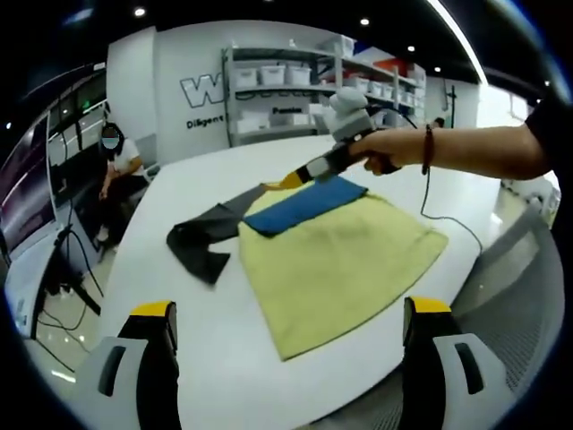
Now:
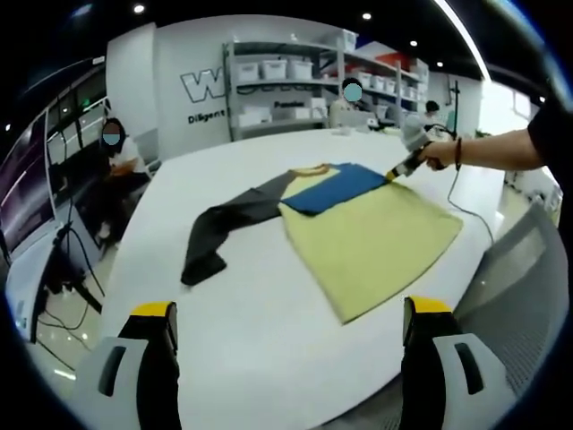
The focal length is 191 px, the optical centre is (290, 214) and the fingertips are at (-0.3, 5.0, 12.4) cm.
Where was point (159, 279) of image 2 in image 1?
[154, 282]
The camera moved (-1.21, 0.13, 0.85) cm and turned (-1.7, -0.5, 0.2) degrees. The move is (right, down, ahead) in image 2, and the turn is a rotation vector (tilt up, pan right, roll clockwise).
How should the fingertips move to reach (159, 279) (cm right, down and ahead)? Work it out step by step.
Same point in image 1: (154, 282)
Lens distortion: too large to triangulate
Depth ≈ 24.0 cm
Right of the camera ≈ -21.0 cm
Down from the camera ≈ 10.4 cm
From the fingertips = (right, down, depth) − fingertips = (-21.0, 10.4, 24.0) − (-0.3, 5.0, 12.4) = (-20.7, 5.4, 11.6) cm
Between the fingers? no
